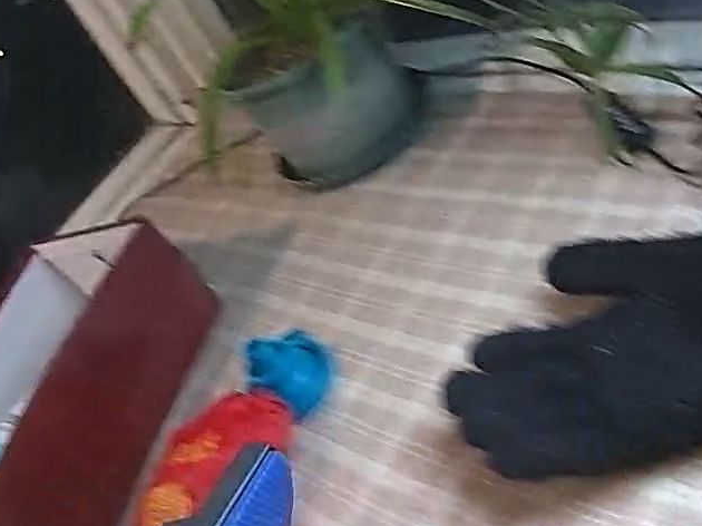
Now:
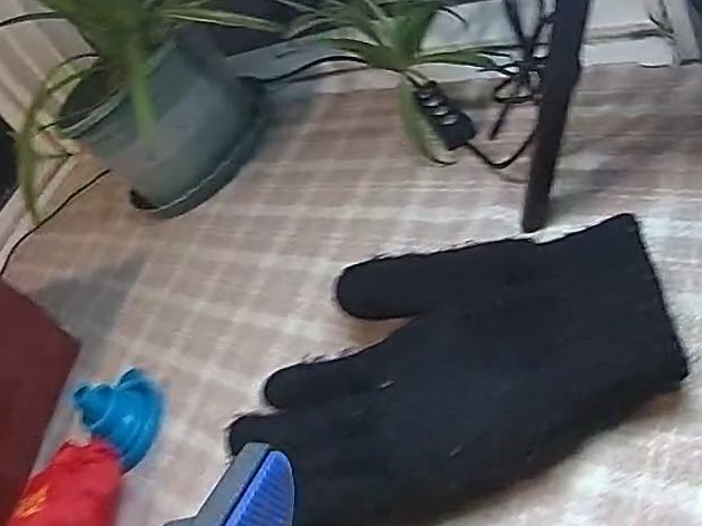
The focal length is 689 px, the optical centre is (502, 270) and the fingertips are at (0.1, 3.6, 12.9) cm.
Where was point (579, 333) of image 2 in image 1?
out of view
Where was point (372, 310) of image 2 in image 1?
[584, 287]
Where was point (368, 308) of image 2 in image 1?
[580, 284]
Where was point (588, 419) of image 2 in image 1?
out of view
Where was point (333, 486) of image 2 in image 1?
[547, 440]
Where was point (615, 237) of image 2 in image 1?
out of view
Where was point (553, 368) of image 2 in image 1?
out of view
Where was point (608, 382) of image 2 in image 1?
out of view
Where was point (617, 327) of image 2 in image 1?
out of view
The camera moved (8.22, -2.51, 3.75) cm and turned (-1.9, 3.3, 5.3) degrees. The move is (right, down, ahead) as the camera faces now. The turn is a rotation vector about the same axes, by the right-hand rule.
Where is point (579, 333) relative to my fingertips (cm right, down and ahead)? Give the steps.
Same point in image 1: out of view, so can't triangulate
Estimated depth: about 25.0 cm
Right of the camera = (x - centre x) * depth / focal length = (579 - 502) * 25.0 / 689 = 2.8 cm
Down from the camera = (y - centre y) * depth / focal length = (333 - 270) * 25.0 / 689 = 2.3 cm
From the fingertips = (right, down, depth) - fingertips = (2.8, 2.3, 25.0) - (0.1, 3.6, 12.9) = (2.7, -1.3, 12.1) cm
Would closing now pinch that exact spot? no
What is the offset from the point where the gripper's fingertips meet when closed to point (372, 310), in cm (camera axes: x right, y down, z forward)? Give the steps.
Same point in image 1: (584, 287)
Lens distortion: small
Corrected for the turn = (584, 287) rotated by (1.9, -3.3, -5.3) degrees = (544, 258)
Shift in x = 544 - 372 = 172 px
Pixels from centre = 544 - 502 = 42 px
Depth = (focal length * move right - pixels from centre * move ahead) / shift = (689 * 8.22 - 42 * 3.75) / 172 = (5663.58 - 157.5) / 172 = 5506.08 / 172 = 32.0 cm
Right of the camera = (x - centre x) * depth / focal length = (372 - 502) * 32.0 / 689 = -6.0 cm
Down from the camera = (y - centre y) * depth / focal length = (310 - 270) * 32.0 / 689 = 1.9 cm
From the fingertips = (right, down, depth) - fingertips = (-6.0, 1.9, 32.0) - (0.1, 3.6, 12.9) = (-6.1, -1.7, 19.1) cm
Would closing now pinch that exact spot? no
